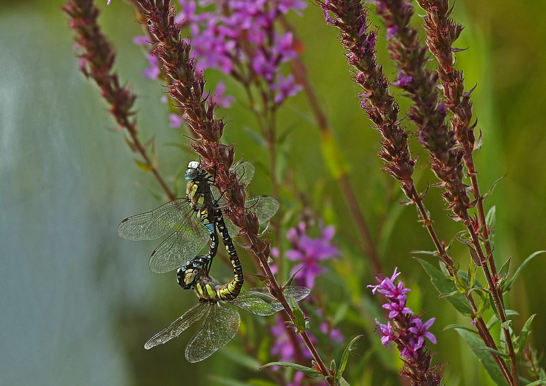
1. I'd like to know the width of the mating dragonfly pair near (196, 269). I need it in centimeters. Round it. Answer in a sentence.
A grasp on the mating dragonfly pair near (196, 269) requires a jaw opening of about 8 centimeters.
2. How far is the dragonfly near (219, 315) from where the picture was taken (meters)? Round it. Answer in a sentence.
Looking through the camera, the dragonfly near (219, 315) is about 0.42 meters away.
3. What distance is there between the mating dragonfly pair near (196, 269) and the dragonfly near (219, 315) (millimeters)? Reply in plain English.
Straight-line distance, the mating dragonfly pair near (196, 269) to the dragonfly near (219, 315): 26 millimeters.
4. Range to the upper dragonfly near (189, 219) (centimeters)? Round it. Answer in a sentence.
From the viewpoint of this photo, the upper dragonfly near (189, 219) is 44 centimeters away.
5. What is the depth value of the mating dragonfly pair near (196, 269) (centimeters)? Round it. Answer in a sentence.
Looking through the camera, the mating dragonfly pair near (196, 269) is about 42 centimeters away.
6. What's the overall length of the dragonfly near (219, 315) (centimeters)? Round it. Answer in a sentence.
Judging from the image, the dragonfly near (219, 315) is about 9 centimeters long.
